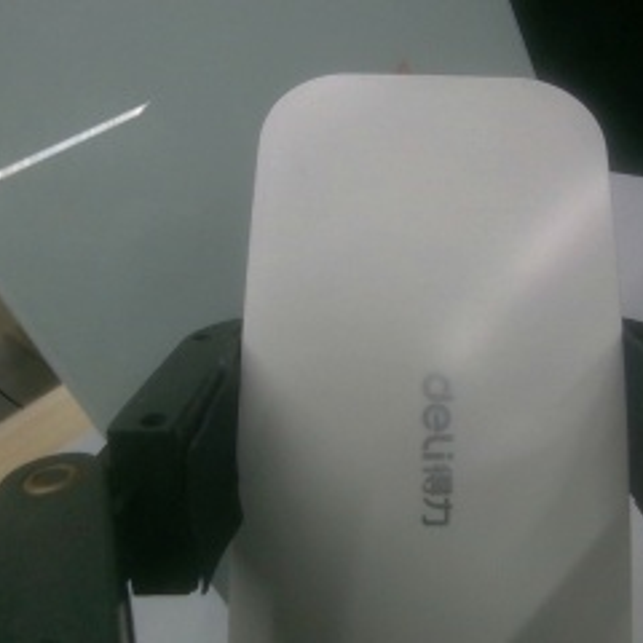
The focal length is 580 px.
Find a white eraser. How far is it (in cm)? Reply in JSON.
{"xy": [435, 531], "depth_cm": 8.4}
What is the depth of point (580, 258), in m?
0.09
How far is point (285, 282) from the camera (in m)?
0.09
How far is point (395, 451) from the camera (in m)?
0.09
